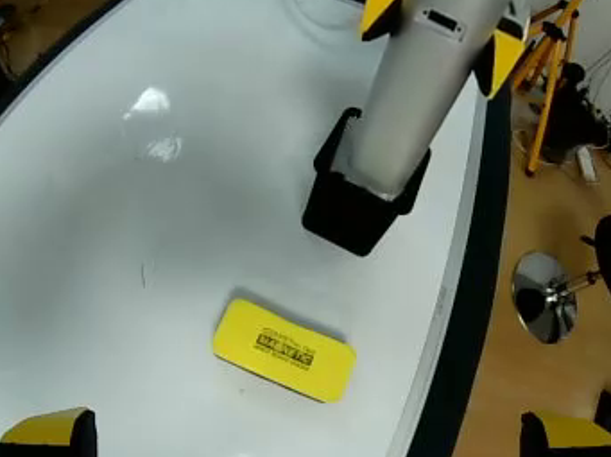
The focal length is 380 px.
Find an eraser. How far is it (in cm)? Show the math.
Pixel: (283, 346)
Edges: (220, 321), (348, 380)
Apparent span = sqrt((348 - 220)^2 + (380 - 321)^2) = 141 px
Real span ≈ 11.0 cm
Distance from the camera = focal length * real span / apparent span = 380 * 11.0 / 141 = 29.6 cm
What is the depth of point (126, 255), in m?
0.318
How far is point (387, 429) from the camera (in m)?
0.298
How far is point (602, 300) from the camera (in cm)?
136.8
